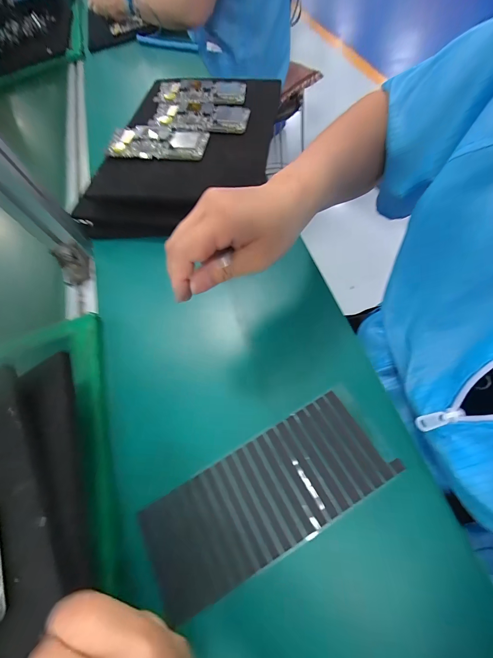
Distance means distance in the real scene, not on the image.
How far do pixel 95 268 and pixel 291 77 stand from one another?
94.7 centimetres

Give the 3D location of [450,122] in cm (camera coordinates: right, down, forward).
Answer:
(16.2, -16.4, 21.5)

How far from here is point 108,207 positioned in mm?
383

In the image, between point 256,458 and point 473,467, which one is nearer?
point 473,467

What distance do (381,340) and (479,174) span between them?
0.192 m

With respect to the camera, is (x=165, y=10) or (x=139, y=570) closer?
(x=139, y=570)

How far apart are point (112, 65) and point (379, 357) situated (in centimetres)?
94.7

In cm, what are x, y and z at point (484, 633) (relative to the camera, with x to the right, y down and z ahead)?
(17.5, 22.5, 19.9)

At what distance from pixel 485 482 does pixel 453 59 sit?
1.083 feet

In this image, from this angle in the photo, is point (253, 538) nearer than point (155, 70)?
Yes

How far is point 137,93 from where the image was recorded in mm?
748

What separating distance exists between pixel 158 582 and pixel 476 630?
0.246m

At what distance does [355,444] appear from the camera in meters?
0.262

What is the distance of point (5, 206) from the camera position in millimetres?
312

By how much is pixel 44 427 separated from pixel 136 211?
0.947 ft

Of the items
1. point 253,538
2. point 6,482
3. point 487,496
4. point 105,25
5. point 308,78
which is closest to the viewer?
point 487,496

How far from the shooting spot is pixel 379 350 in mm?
334

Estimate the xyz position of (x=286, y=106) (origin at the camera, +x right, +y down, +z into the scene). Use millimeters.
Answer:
(139, -781, 949)

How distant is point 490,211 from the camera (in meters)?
0.190

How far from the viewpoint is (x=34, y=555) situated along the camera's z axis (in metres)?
0.182

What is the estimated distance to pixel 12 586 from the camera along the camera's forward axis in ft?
0.587

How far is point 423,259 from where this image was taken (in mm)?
239

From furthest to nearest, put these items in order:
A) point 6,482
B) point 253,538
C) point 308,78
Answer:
point 308,78 > point 253,538 > point 6,482
